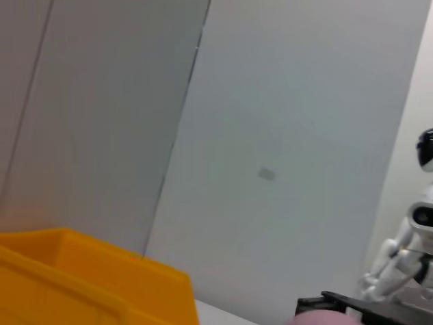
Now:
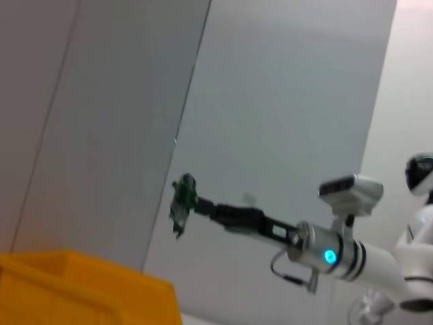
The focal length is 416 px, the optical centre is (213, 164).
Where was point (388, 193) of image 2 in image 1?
[396, 169]
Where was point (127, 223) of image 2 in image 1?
[131, 196]
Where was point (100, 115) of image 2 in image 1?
[104, 69]
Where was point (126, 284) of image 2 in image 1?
[133, 271]
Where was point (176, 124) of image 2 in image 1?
[188, 85]
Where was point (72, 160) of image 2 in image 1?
[69, 121]
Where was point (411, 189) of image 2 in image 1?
[422, 165]
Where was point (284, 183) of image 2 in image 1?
[309, 157]
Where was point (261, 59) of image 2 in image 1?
[288, 13]
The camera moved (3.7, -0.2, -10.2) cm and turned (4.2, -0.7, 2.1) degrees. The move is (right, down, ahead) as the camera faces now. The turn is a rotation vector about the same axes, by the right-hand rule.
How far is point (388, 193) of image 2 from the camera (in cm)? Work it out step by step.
Same point in image 1: (396, 169)
Lens distortion: small
Corrected for the turn = (396, 169) rotated by (-4.2, 0.7, -2.1) degrees = (403, 193)
Parallax in x = 403 - 388 = 15 px
Pixels from centre = 403 - 213 = 190 px
Depth = (focal length * move right - pixels from centre * move ahead) / parallax = (416 * 3.7 - 190 * (-10.2)) / 15 = (1539.2 - (-1938)) / 15 = 3477.2 / 15 = 231.8 cm
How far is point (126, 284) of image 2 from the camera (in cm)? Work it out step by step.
Same point in image 1: (133, 271)
Lens distortion: small
Corrected for the turn = (133, 271) rotated by (-4.2, 0.7, -2.1) degrees = (141, 307)
Parallax in y = 307 - 284 = 23 px
Pixels from centre = 307 - 164 = 143 px
Depth = (focal length * move down - pixels from centre * move ahead) / parallax = (416 * (-0.2) - 143 * (-10.2)) / 23 = (-83.2 - (-1458.6)) / 23 = 1375.4 / 23 = 59.8 cm
